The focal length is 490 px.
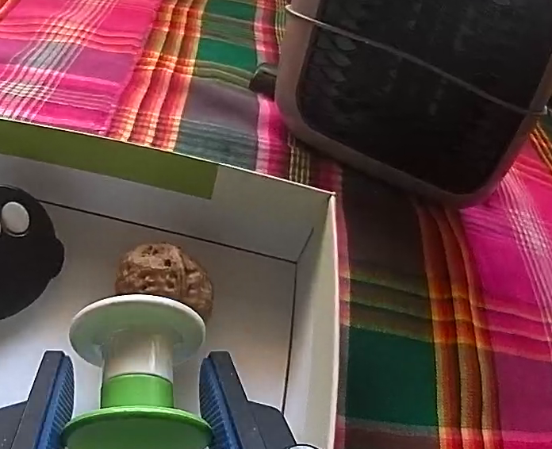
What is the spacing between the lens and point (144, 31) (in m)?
0.280

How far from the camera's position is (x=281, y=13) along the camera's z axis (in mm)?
354

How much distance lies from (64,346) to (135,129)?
0.363 ft

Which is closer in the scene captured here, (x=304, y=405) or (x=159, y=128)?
(x=304, y=405)

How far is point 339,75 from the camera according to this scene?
0.194 metres

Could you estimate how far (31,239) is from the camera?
13.2 centimetres

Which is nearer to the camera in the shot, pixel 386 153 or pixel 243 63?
pixel 386 153

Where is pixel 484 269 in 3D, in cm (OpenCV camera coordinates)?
(9.9, 1.9, 21.2)

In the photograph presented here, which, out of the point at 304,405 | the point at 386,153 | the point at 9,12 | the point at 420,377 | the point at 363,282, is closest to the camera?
the point at 304,405

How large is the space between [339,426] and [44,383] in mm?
91

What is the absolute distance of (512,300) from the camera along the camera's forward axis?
0.205 m

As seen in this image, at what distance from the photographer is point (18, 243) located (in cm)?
12.8

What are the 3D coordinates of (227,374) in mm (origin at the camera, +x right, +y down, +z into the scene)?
(-10, 34, 107)

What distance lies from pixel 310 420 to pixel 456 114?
5.31 inches

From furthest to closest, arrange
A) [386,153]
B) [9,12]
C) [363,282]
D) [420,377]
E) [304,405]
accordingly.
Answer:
1. [9,12]
2. [386,153]
3. [363,282]
4. [420,377]
5. [304,405]

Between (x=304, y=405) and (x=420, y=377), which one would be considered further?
(x=420, y=377)

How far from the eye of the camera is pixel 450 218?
0.229 meters

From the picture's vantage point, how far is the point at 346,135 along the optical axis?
0.686ft

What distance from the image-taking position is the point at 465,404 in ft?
0.526

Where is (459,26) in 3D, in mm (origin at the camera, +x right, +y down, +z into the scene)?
(75, -73, 168)

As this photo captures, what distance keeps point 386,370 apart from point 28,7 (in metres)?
0.299

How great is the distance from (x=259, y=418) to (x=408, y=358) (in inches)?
3.55

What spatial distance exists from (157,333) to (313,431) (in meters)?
0.044
